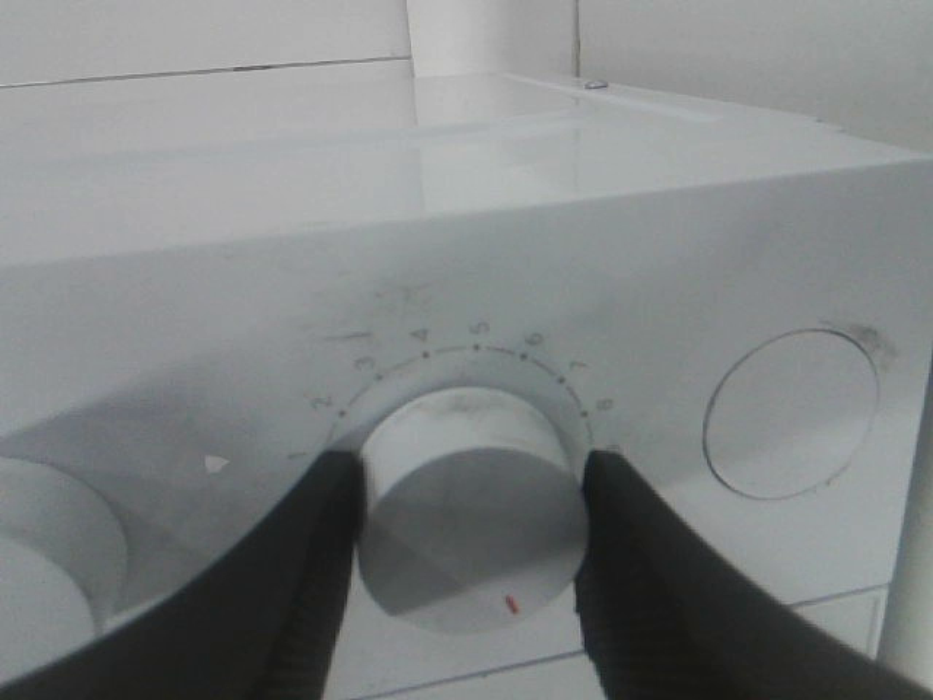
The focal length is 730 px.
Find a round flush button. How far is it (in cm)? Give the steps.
Location: (790, 413)
Opposite edges: (723, 483), (859, 347)
Size in pixels = √((859 - 723)² + (483 - 347)²) = 192 px
Physical size ≈ 3.4 cm
Distance = focal length × physical size / size in pixels = 730 × 3.4 / 192 = 12.9 cm
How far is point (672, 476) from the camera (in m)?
0.13
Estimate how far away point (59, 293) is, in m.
0.10
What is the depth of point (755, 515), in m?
0.14
